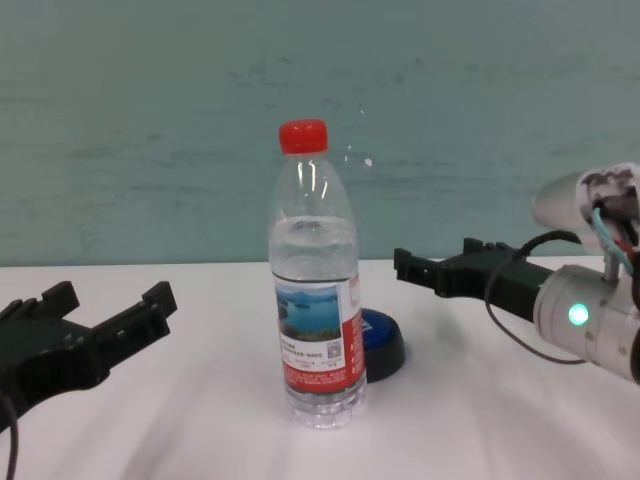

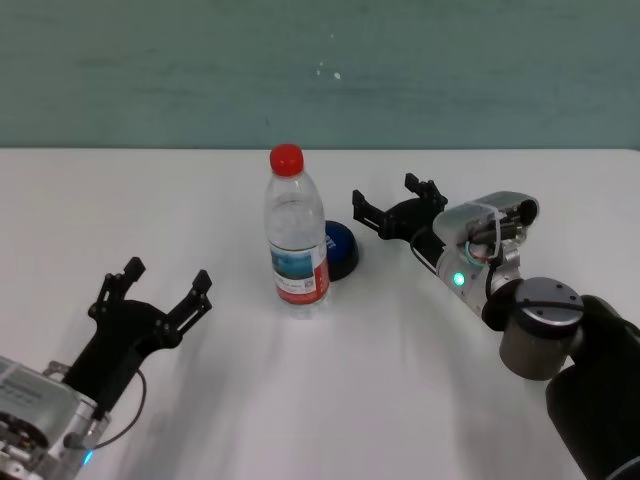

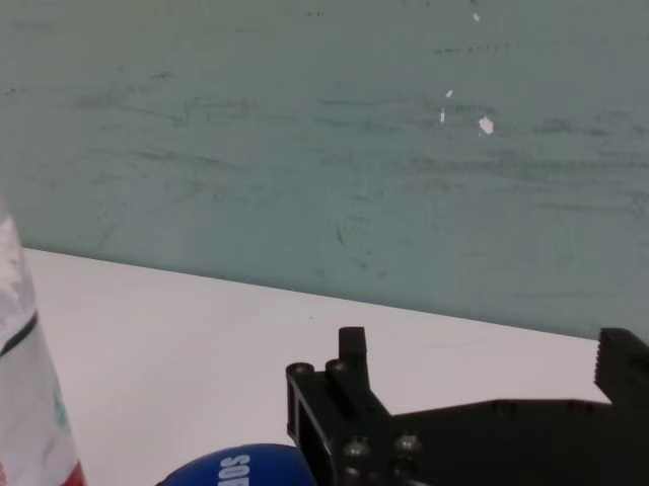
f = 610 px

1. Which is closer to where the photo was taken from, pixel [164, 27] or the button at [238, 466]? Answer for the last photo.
The button at [238, 466]
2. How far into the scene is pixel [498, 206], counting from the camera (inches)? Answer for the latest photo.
14.3 inches
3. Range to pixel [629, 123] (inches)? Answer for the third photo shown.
12.3 inches
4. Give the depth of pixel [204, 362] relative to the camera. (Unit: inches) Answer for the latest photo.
14.8 inches
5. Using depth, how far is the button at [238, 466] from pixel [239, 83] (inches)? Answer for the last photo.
11.5 inches
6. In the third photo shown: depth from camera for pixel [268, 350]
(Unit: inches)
15.1 inches
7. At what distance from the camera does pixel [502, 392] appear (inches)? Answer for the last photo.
12.5 inches
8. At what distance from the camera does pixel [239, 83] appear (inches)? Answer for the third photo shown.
16.9 inches
